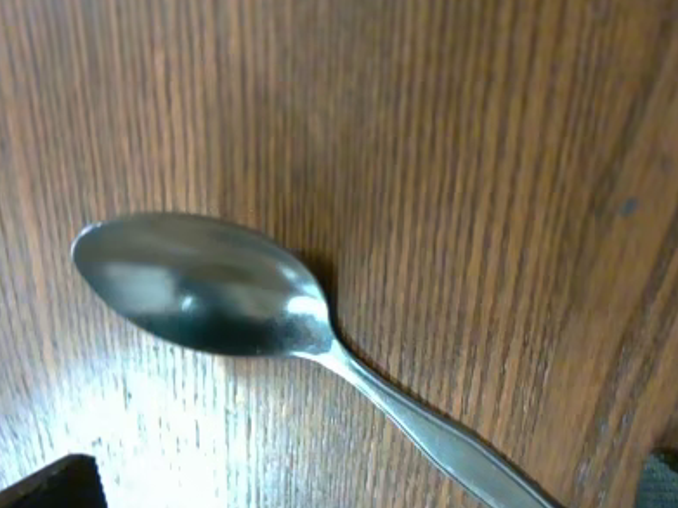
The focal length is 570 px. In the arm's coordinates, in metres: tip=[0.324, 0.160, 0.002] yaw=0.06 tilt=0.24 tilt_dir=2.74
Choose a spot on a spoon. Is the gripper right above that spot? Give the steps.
Spoon: pixel (189, 274)
Spot straight below the gripper: (383, 439)
Offset right in the image ≈ -0.030 m
Offset up in the image ≈ 0.034 m
Image right, in the arm's axes = (cos(yaw), sin(yaw)) = (cos(0.06), sin(0.06)) = (0.998, 0.060)
Image up, in the arm's axes = (-sin(yaw), cos(yaw)) = (-0.060, 0.998)
Move = offset right × image right + offset up × image up = -0.030 × (0.998, 0.060) + 0.034 × (-0.060, 0.998) = (-0.032, 0.032) m
Target = tip + move = (0.324, 0.160) + (-0.032, 0.032) = (0.292, 0.192) m
Length of the move = √((-0.032)² + 0.032²) = 0.045 m
Lined up (within 0.02 m)? 0.045 ≥ 0.02, so no
